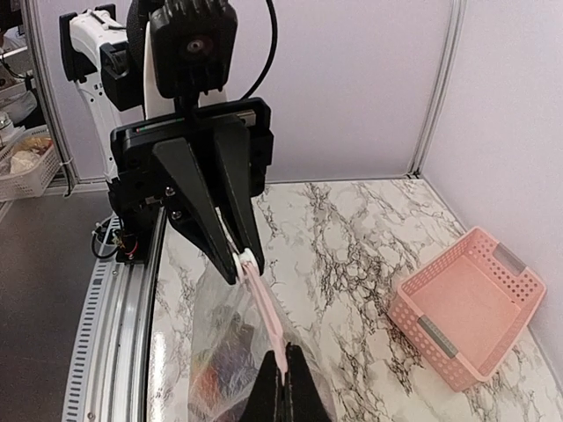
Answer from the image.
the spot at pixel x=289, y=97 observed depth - 704 mm
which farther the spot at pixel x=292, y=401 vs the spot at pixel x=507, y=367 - the spot at pixel x=507, y=367
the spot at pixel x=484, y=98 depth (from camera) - 578 mm
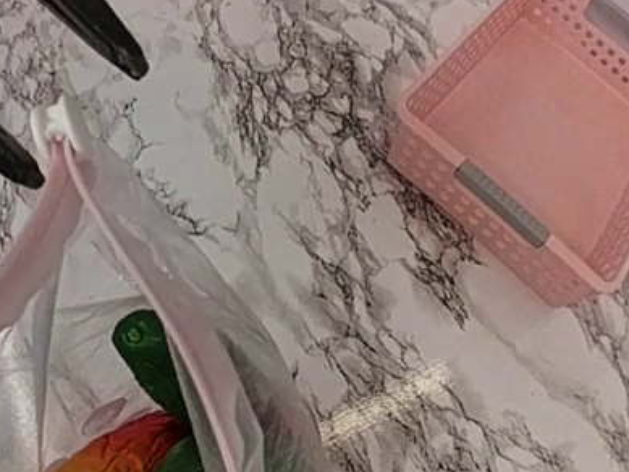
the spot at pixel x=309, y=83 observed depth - 494 mm
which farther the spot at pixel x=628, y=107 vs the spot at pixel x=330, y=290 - the spot at pixel x=628, y=107
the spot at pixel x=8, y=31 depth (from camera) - 490 mm
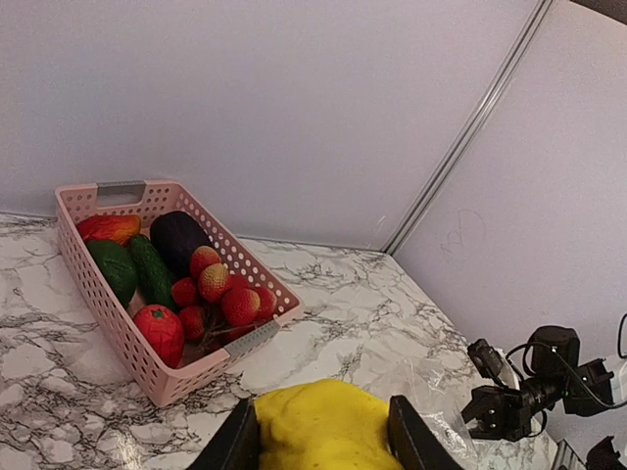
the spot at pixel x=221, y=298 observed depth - 318 mm
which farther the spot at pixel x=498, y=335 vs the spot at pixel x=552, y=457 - the spot at pixel x=498, y=335
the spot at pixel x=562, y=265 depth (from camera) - 623 mm
